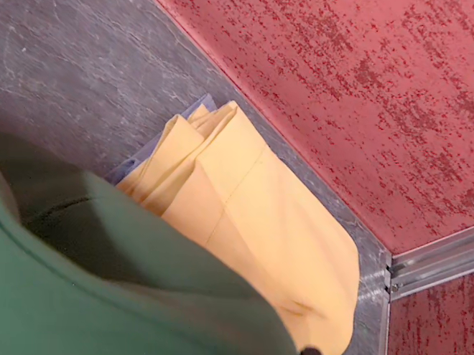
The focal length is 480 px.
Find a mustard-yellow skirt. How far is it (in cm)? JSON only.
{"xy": [251, 211], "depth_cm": 36.1}
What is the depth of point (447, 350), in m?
0.54
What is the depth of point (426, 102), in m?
0.51
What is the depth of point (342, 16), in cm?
47.7
